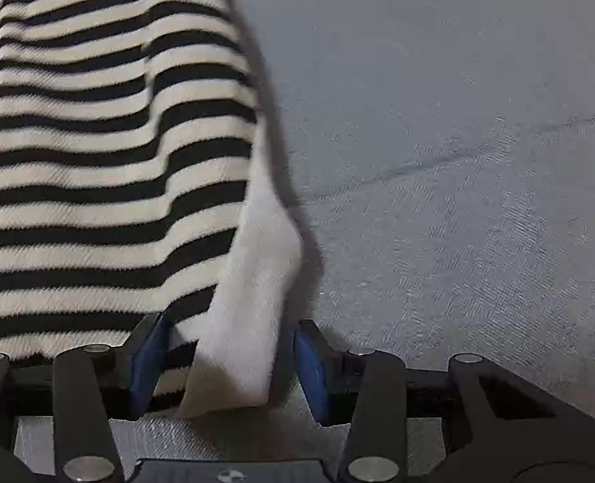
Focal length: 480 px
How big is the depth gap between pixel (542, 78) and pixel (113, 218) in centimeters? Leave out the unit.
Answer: 4.4
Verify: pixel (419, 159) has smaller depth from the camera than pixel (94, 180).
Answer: no
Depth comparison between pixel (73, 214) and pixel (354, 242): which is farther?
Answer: pixel (354, 242)
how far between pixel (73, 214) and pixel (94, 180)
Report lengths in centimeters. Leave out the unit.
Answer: 1.5
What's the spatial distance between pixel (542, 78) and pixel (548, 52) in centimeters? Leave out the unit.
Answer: 1.7
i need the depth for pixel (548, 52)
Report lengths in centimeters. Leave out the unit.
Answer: 19.9
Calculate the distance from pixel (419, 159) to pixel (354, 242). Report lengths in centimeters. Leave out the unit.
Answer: 4.4
